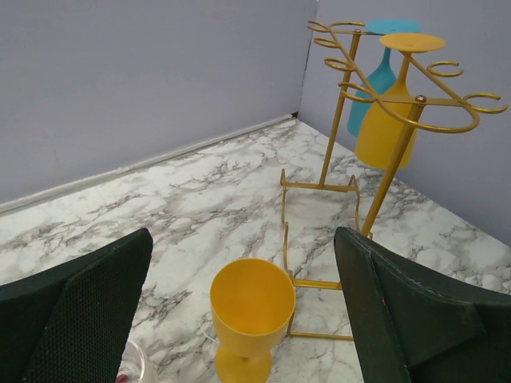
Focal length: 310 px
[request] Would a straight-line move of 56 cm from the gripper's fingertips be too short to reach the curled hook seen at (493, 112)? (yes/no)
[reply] No
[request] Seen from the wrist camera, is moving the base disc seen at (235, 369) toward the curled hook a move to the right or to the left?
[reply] Right
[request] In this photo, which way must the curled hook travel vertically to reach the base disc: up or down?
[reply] Down
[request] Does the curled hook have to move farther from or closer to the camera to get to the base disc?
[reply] Farther
